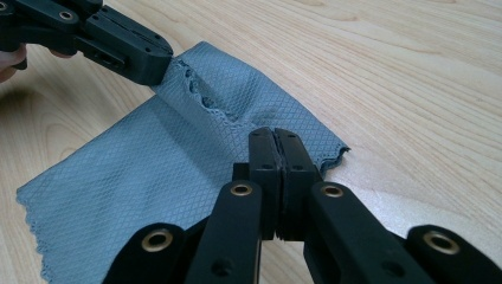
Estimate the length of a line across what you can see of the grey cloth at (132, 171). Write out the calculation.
True size ≈ 16.2 cm
Opposite edges: (28, 223), (287, 94)
Apparent size = √((287 − 28)² + (223 − 94)²) = 289 px
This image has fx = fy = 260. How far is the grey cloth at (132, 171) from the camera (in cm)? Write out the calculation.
Depth = focal length × true size ÷ apparent size = 260 × 16.2 ÷ 289 = 14.6 cm
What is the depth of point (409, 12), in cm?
19.9
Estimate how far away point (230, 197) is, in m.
0.068
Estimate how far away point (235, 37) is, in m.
0.208
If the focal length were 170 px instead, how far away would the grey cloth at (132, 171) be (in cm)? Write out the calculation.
Depth = focal length × true size ÷ apparent size = 170 × 16.2 ÷ 289 = 9.5 cm
